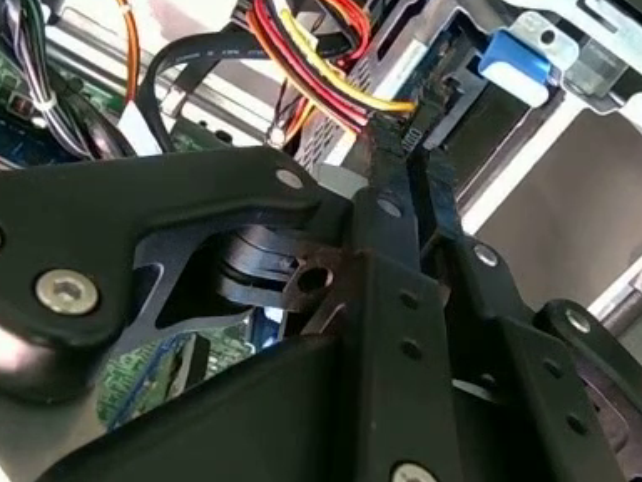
> Need depth of the point at 10,255 from the camera. Roughly is fine.
7 cm
> Need depth of the point at 450,44 from the camera. Roughly is fine.
16 cm
> Need depth of the point at 535,260 from the camera. Roughly is fine.
25 cm
